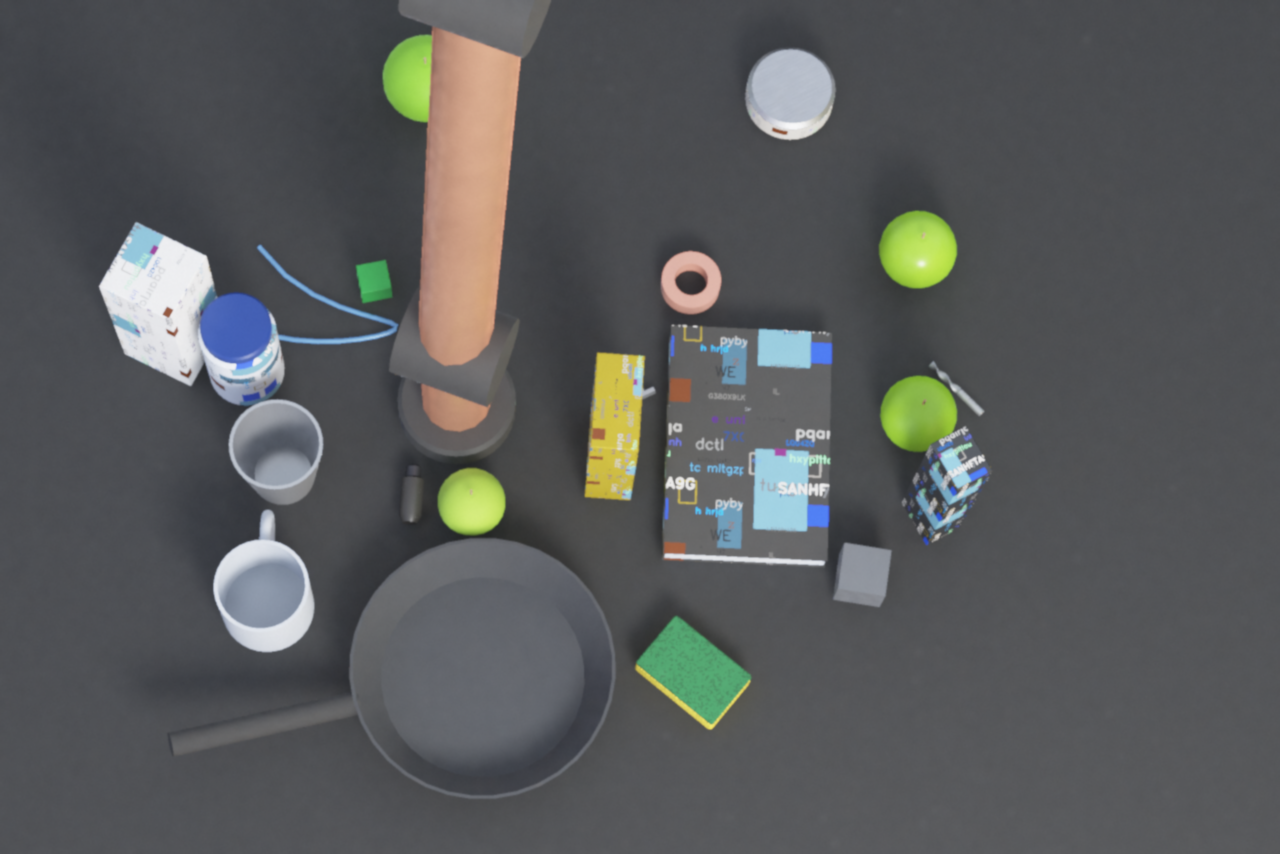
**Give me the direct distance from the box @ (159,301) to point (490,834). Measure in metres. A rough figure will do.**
0.6

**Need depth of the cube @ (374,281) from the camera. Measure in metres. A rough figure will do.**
2.8

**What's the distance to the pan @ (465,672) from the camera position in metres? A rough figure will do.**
2.8

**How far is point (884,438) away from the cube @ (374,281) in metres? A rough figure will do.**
0.5

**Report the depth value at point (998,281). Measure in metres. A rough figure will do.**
2.9

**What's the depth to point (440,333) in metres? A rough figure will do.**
2.6

